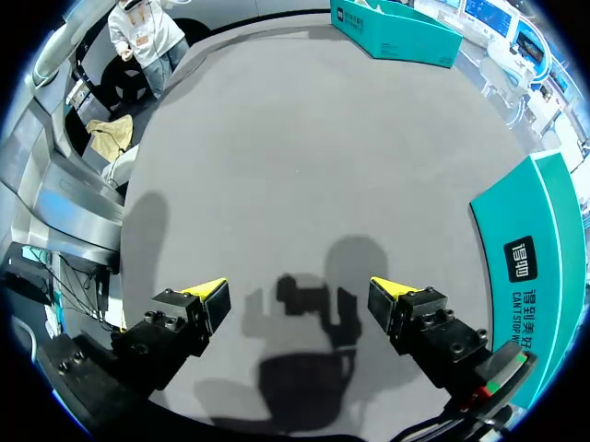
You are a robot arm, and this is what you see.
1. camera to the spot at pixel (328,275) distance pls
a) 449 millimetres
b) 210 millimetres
b)
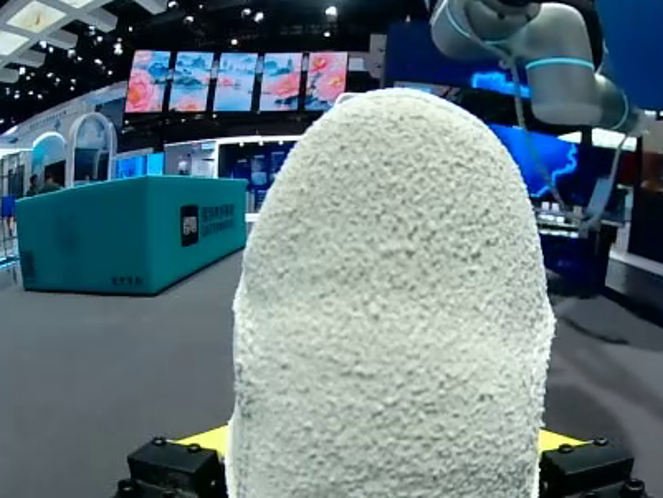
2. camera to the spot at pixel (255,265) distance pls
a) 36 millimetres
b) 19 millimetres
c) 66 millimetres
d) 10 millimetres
c)
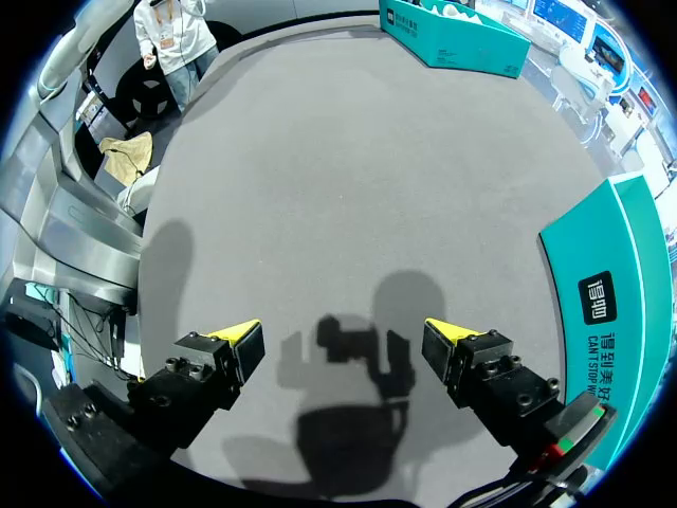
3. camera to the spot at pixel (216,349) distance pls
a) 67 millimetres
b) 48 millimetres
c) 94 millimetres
a)
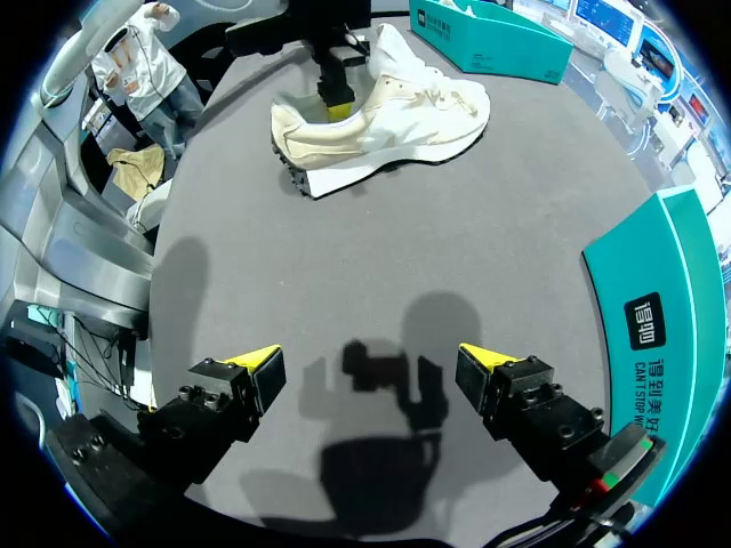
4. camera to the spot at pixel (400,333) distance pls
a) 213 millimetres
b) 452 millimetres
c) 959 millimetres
a)
